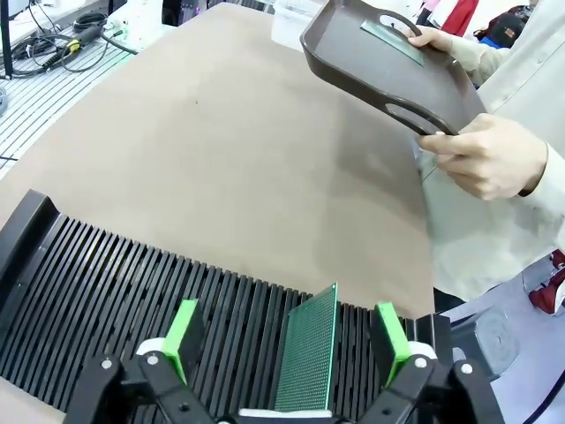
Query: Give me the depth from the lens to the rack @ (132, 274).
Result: about 27.0 cm
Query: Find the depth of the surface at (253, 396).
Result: about 24.2 cm
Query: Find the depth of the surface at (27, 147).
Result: about 48.1 cm
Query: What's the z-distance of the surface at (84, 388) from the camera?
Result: about 7.2 cm
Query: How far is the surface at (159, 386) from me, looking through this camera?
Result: about 8.0 cm
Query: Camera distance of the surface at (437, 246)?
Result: about 51.9 cm
